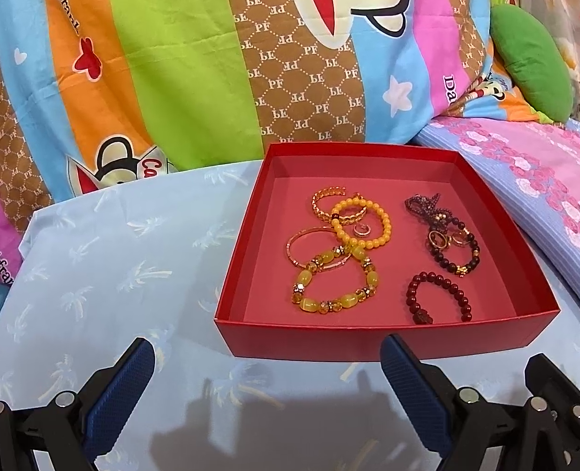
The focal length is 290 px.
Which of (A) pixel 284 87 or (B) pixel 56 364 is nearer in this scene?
(B) pixel 56 364

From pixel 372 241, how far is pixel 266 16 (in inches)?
11.39

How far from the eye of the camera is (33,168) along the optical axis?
0.323 meters

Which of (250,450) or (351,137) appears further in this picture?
(351,137)

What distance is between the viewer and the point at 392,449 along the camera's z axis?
130mm

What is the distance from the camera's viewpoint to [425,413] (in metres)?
0.065

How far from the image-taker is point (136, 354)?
0.266 ft

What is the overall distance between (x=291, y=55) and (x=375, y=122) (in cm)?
14.7

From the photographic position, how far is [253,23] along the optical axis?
277mm

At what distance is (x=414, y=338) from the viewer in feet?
0.493

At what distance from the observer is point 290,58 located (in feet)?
0.998

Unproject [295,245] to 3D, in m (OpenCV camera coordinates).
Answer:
(0.005, 0.009, 0.269)

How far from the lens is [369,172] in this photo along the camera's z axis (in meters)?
0.344

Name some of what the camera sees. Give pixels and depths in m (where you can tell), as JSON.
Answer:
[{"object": "chunky yellow stone-bead bracelet", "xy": [332, 285]}, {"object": "round orange-yellow bead bracelet", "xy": [363, 225]}, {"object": "small dark beaded bow", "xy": [425, 206], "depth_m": 0.289}, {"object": "dark red bead bracelet", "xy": [439, 297]}, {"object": "gold chain-link cuff", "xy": [323, 202]}, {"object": "thin gold bangle", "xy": [302, 243]}]

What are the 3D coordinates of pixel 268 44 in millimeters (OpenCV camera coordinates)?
(-21, -234, 293)

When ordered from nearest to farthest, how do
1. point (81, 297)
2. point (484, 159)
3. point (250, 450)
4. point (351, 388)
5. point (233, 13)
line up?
point (250, 450) → point (351, 388) → point (81, 297) → point (233, 13) → point (484, 159)

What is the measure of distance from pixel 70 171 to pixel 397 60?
51.6 cm

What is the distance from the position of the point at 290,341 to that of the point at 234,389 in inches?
2.20
